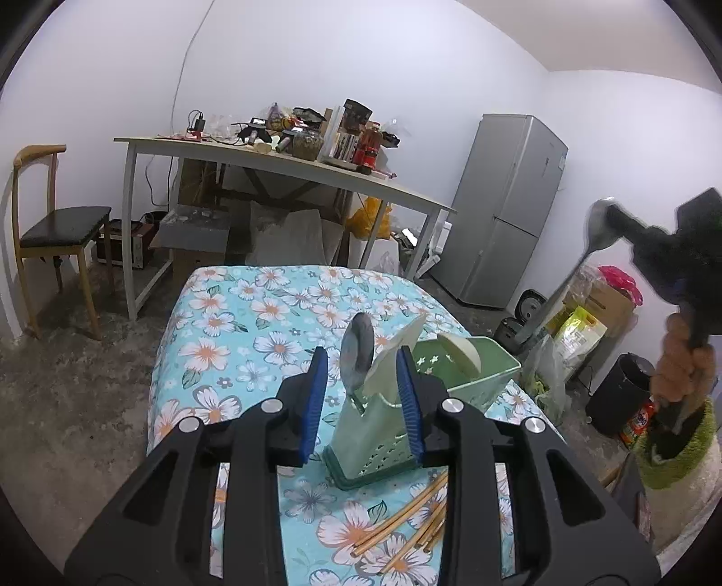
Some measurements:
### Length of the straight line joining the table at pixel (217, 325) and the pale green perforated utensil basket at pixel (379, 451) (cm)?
29.0

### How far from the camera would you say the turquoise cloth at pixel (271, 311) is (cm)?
44.4

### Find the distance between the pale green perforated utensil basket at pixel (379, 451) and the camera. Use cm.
20.1

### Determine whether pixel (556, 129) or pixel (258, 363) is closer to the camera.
pixel (258, 363)

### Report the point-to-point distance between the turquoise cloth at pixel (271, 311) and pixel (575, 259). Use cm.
229.7

